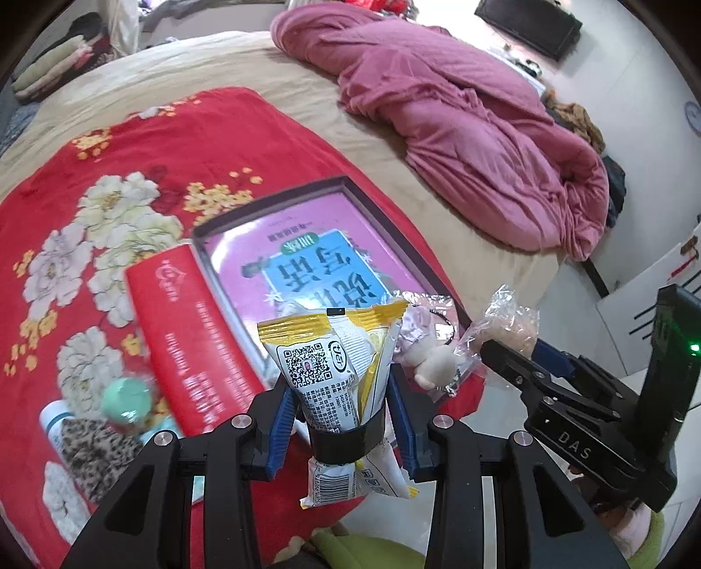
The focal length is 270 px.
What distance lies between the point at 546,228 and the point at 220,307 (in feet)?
1.956

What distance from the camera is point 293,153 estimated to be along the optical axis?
1.303 feet

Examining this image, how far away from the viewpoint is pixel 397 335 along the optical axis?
10.9 centimetres

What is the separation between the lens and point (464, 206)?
0.419 m

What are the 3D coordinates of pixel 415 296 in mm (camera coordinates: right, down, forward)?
(79, -4, 302)

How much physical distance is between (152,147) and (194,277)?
370 mm

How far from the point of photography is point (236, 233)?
29.9 centimetres

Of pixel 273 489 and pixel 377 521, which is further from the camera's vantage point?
pixel 377 521

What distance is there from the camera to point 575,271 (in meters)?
1.486

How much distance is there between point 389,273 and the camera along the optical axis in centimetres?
33.4

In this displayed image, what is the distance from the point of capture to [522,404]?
86.5cm

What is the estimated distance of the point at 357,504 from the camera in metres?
0.228

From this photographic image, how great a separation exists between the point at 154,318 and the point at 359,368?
0.158 metres

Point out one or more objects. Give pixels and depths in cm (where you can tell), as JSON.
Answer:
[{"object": "small plush toy", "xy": [427, 359]}, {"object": "crumpled pink quilt", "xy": [482, 131], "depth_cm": 37.4}, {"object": "red box lid", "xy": [189, 342], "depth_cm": 16.5}, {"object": "shallow pink-lined box", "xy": [307, 245], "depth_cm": 32.1}, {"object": "red floral blanket", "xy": [110, 175]}, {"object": "green ball", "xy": [125, 398], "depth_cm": 16.5}]

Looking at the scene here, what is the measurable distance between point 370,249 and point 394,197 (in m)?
0.131

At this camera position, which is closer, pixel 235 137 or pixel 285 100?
pixel 235 137

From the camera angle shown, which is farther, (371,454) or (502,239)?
(502,239)

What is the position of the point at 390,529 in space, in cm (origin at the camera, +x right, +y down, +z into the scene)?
(13.4, 68.6, 58.3)
